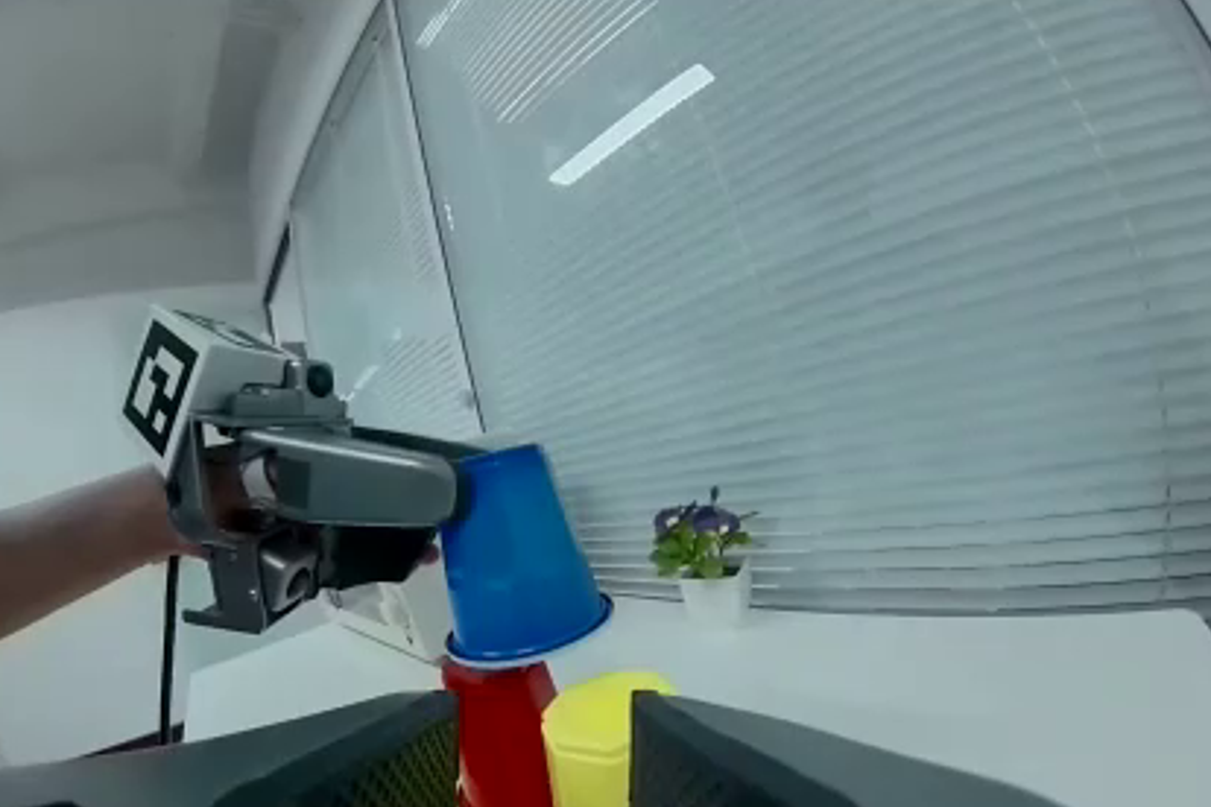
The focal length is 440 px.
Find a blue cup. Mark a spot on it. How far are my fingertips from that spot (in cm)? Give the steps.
Where the fingertips would meet: at (516, 678), depth ≈ 10.7 cm
Blue cup: at (525, 595), depth ≈ 15.3 cm
Ahead = object depth - fingertip depth = 15.3 - 10.7 = 4.6 cm
Right of the fingertips ≈ 0.0 cm
Down from the fingertips ≈ -0.9 cm
Total distance = √(ahead² + right² + down²) = √(4.6² + 0.0² + (-0.9)²) = 4.7 cm
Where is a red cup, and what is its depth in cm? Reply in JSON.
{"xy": [504, 799], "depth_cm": 16.0}
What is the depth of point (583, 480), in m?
0.689
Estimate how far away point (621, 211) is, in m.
0.535
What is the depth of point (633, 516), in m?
0.631
